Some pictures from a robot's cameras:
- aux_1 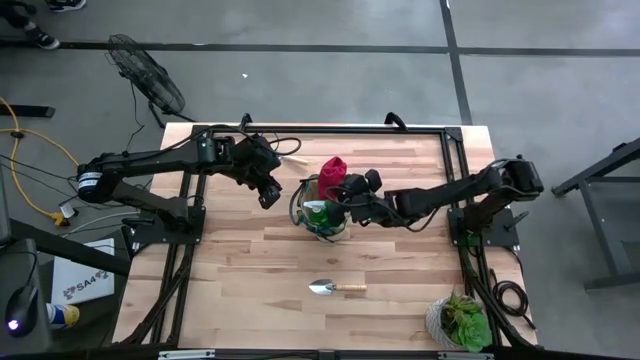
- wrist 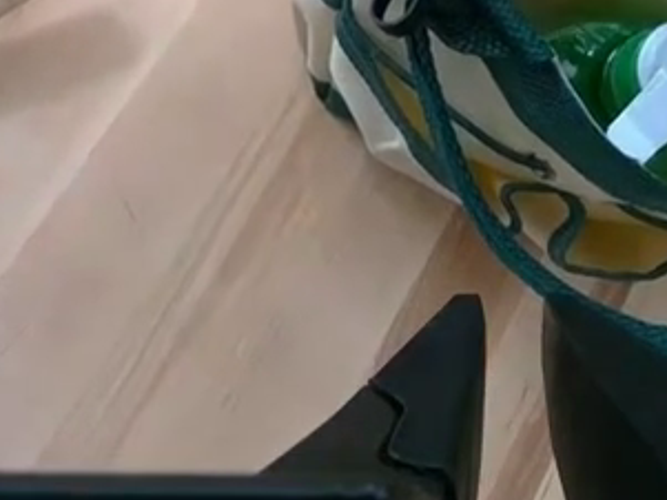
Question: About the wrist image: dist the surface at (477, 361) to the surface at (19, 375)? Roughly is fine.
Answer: 23 centimetres.

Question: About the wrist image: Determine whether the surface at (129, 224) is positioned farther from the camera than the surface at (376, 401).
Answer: Yes.

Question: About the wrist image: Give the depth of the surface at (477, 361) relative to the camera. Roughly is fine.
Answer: 8 centimetres.

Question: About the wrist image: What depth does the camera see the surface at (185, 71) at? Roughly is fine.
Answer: 30 centimetres.

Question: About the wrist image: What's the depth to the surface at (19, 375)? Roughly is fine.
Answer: 28 centimetres.

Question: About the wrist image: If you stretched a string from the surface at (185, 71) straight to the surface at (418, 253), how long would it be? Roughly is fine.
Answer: 12 centimetres.

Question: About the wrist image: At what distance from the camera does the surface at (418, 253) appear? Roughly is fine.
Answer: 30 centimetres.

